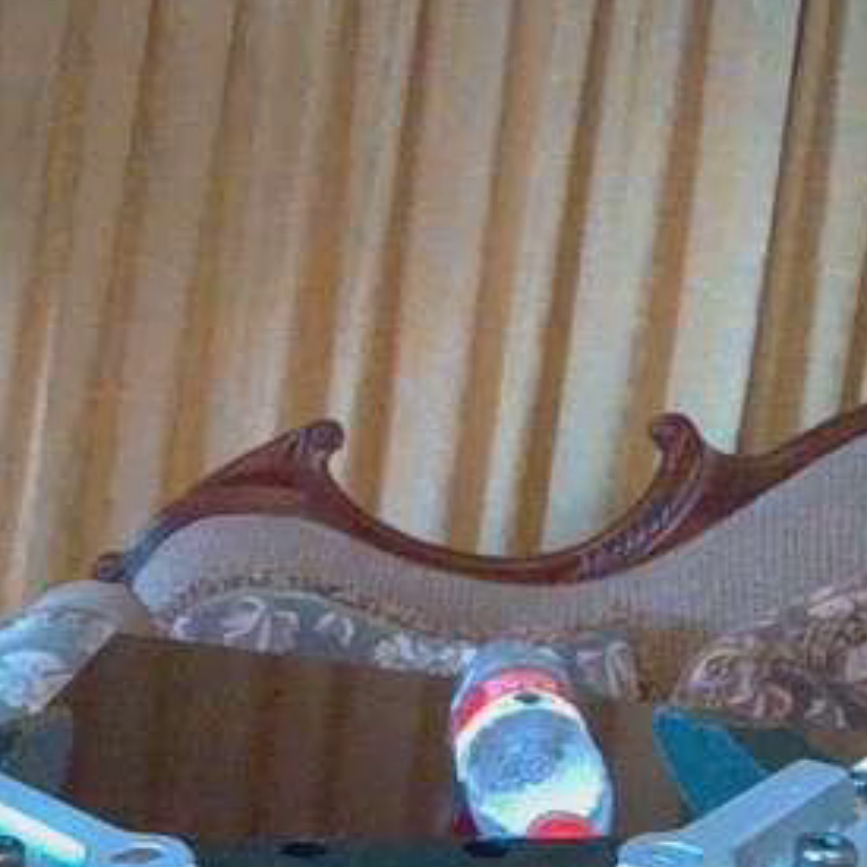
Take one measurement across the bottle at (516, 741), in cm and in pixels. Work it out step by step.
Actual size ≈ 6.1 cm
Endpoints: (456, 749), (587, 733)
Size in the image = sqrt((587 - 456)^2 + (749 - 733)^2) = 132 px
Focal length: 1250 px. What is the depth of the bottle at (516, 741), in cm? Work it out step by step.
Depth = focal length * actual size / size in the image = 1250 * 6.1 / 132 = 57.8 cm
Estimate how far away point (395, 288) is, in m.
2.522
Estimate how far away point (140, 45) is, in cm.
250.3
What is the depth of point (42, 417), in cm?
258.2
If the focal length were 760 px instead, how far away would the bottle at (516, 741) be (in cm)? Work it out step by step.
Depth = focal length * actual size / size in the image = 760 * 6.1 / 132 = 35.1 cm
